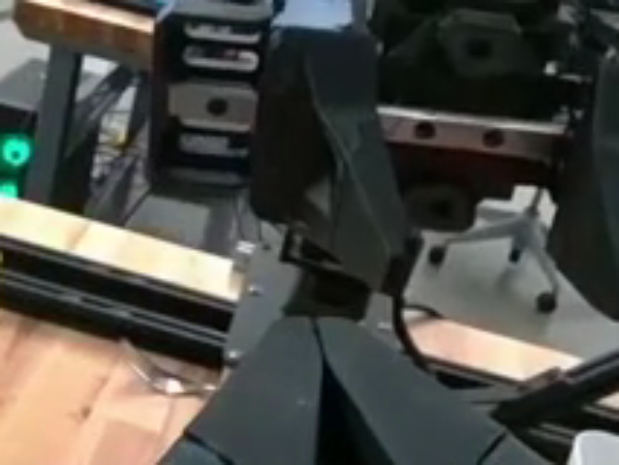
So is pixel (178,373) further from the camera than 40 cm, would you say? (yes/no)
yes

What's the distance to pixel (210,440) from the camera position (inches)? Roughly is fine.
3 in

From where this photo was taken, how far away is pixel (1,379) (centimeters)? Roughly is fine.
59 cm

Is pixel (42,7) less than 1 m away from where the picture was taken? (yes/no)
no

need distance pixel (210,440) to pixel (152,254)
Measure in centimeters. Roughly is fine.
73 cm

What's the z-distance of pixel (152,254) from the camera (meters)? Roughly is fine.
0.79 m

